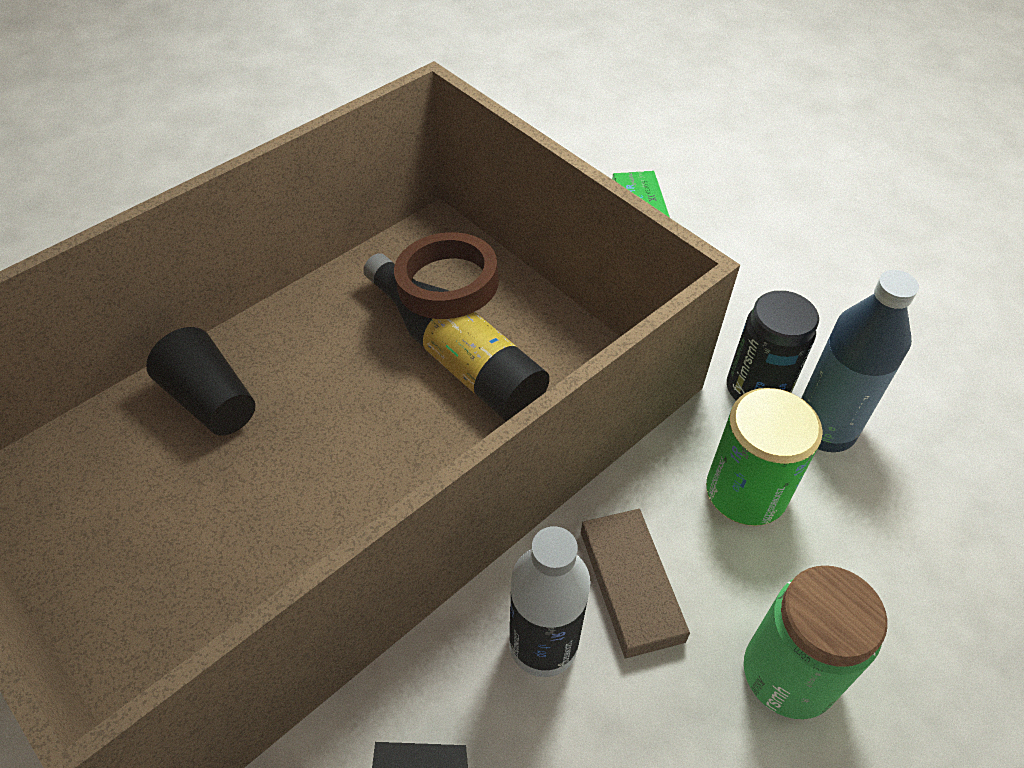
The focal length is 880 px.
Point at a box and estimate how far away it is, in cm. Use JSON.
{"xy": [634, 583], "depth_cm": 71.6}
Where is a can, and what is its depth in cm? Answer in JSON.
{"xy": [762, 455], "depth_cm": 69.2}
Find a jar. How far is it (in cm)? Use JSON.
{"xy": [773, 343], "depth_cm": 77.4}
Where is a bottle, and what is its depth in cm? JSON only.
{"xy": [548, 603], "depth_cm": 59.3}
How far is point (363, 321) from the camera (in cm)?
91.1
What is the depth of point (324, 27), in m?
1.258
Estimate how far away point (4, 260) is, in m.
0.962
